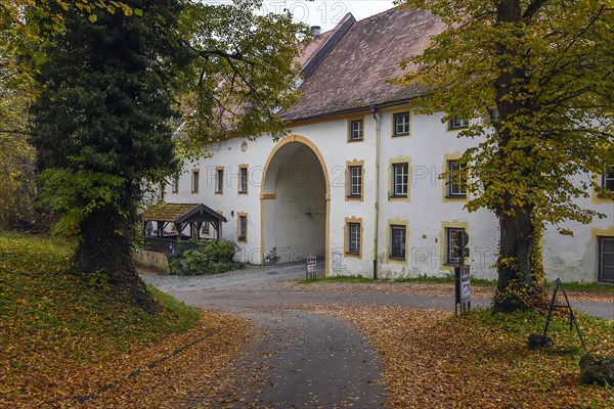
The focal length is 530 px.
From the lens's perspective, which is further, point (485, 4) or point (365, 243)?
point (365, 243)

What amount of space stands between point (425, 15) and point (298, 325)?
19.5 m

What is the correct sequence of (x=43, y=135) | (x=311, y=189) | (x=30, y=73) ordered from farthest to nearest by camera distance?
1. (x=311, y=189)
2. (x=43, y=135)
3. (x=30, y=73)

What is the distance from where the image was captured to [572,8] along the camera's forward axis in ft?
28.7

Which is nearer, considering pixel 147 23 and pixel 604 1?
pixel 604 1

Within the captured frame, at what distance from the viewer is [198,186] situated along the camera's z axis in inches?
1492

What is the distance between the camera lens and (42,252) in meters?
13.4

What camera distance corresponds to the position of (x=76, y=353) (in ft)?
26.6

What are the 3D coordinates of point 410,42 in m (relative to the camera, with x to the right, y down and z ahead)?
(5.05, -7.88, 25.69)

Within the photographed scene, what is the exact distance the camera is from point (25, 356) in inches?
288

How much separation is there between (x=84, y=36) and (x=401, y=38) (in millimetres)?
19402

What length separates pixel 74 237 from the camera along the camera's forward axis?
11023mm

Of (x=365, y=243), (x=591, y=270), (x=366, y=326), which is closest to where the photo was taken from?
(x=366, y=326)

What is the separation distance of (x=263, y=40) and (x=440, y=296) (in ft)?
34.8

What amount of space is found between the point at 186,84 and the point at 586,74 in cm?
895

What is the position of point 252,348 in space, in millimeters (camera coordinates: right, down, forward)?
(-1090, 2863, 10523)

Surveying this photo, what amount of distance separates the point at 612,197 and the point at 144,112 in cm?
929

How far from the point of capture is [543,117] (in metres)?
9.79

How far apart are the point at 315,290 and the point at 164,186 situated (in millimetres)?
12117

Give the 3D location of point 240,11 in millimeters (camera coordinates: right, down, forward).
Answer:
(-1709, -4995, 13688)

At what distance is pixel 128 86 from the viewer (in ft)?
35.4

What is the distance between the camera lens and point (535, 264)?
11.0 m
